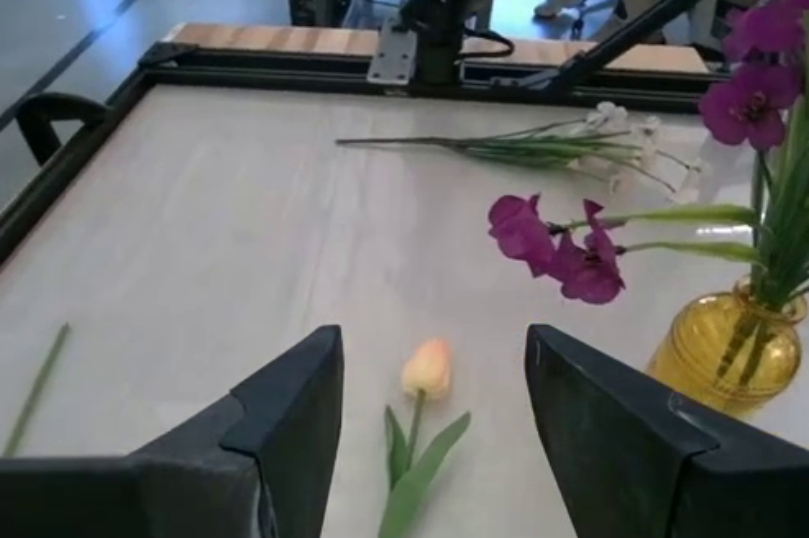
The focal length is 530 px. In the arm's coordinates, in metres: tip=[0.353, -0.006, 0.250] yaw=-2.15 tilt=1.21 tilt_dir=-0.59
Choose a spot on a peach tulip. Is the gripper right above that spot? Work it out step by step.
Peach tulip: pixel (425, 366)
Spot straight below the gripper: below the image
Offset right in the image ≈ 0.020 m
Offset up in the image ≈ 0.154 m
Image right, in the arm's axes = (cos(yaw), sin(yaw)) = (cos(-2.15), sin(-2.15)) = (-0.547, -0.837)
Image up, in the arm's axes = (-sin(yaw), cos(yaw)) = (0.837, -0.547)
Move = offset right * image right + offset up * image up = 0.020 * (-0.547, -0.837) + 0.154 * (0.837, -0.547) = (0.118, -0.101) m
Target = tip + move = (0.353, -0.006) + (0.118, -0.101) = (0.471, -0.107) m
Distance to move = sqrt(0.118^2 + (-0.101)^2) = 0.155 m
Lined up (within 0.02 m)? 0.155 >= 0.02, so no
